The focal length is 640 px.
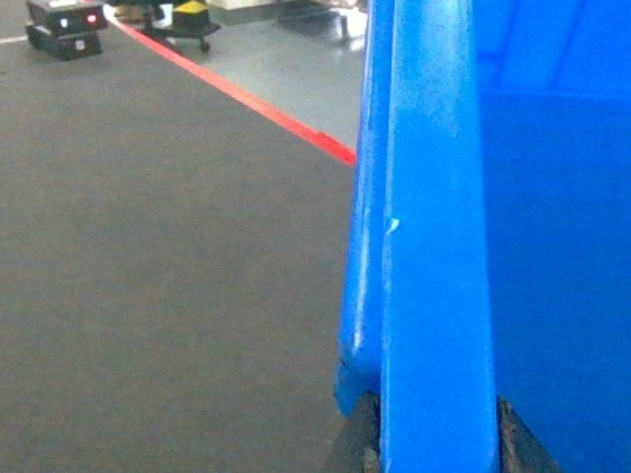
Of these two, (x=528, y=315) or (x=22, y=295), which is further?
(x=22, y=295)

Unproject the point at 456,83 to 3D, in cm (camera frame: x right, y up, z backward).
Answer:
(2.6, 2.8, -11.4)

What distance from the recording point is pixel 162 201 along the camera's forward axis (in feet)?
2.349

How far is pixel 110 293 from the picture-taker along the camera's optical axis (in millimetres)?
566

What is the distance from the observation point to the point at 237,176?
2.515ft

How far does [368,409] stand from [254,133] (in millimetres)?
804

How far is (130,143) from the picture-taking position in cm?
85.4

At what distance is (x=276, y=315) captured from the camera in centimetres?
53.0

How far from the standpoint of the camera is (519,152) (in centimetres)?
29.7

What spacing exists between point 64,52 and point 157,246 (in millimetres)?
656

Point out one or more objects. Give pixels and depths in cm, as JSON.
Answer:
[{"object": "low wheeled machine", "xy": [64, 27], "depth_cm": 112.2}]

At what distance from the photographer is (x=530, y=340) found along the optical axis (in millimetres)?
250

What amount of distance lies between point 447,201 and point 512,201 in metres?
0.200

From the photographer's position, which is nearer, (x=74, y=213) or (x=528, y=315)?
(x=528, y=315)

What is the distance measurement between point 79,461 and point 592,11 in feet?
1.262

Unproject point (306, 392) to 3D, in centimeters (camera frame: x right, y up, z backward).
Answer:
(-0.6, -11.2, -45.2)

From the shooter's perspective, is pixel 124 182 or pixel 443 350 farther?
pixel 124 182

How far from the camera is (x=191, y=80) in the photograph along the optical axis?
1.039 m
